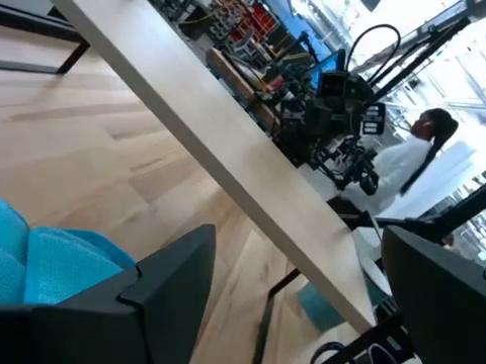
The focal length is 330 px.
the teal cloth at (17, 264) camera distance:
196 mm
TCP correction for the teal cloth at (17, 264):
166 mm left / 57 mm down
